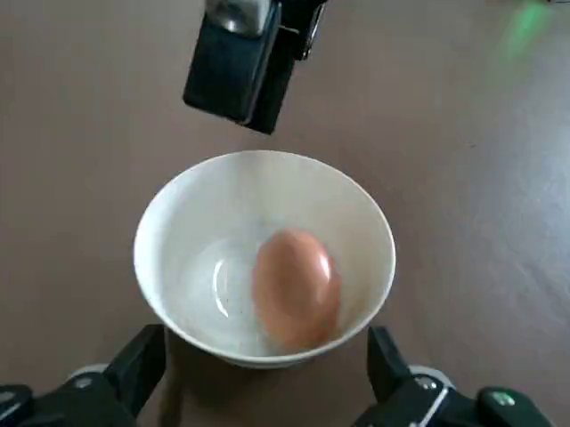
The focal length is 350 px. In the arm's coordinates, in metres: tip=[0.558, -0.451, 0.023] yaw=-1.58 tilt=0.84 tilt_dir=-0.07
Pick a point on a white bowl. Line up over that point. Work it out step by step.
White bowl: pixel (191, 258)
Spot straight below the gripper: (268, 337)
Gap right in the image ≈ -0.040 m
Gap up in the image ≈ 0.035 m
Image right, in the arm's axes = (cos(yaw), sin(yaw)) = (cos(-1.58), sin(-1.58)) = (-0.009, -1.000)
Image up, in the arm's axes = (-sin(yaw), cos(yaw)) = (1.000, -0.009)
Move = gap right * image right + gap up * image up = -0.040 * (-0.009, -1.000) + 0.035 * (1.000, -0.009) = (0.035, 0.040) m
New position = tip + move = (0.558, -0.451) + (0.035, 0.040) = (0.593, -0.411) m
Distance to move = sqrt(0.035^2 + 0.040^2) = 0.053 m
Lined up to begin with (within 0.02 m)? 0.053 >= 0.02, so no
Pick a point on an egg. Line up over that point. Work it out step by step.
Egg: pixel (295, 289)
Spot straight below the gripper: (268, 337)
Gap right in the image ≈ 0.012 m
Gap up in the image ≈ 0.018 m
Image right, in the arm's axes = (cos(yaw), sin(yaw)) = (cos(-1.58), sin(-1.58)) = (-0.009, -1.000)
Image up, in the arm's axes = (-sin(yaw), cos(yaw)) = (1.000, -0.009)
Move = gap right * image right + gap up * image up = 0.012 * (-0.009, -1.000) + 0.018 * (1.000, -0.009) = (0.018, -0.012) m
New position = tip + move = (0.558, -0.451) + (0.018, -0.012) = (0.576, -0.463) m
Distance to move = sqrt(0.018^2 + (-0.012)^2) = 0.022 m
Lined up to begin with (within 0.02 m)? 0.022 >= 0.02, so no
